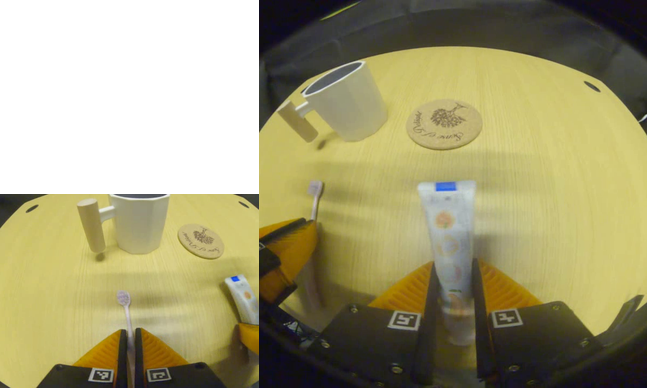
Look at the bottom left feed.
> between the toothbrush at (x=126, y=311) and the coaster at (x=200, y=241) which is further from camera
The coaster.
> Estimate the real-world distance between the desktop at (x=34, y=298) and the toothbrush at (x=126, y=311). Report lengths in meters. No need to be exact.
About 0.15 metres.
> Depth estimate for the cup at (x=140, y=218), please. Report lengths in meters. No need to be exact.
About 0.14 metres.
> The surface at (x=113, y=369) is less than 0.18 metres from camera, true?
Yes.
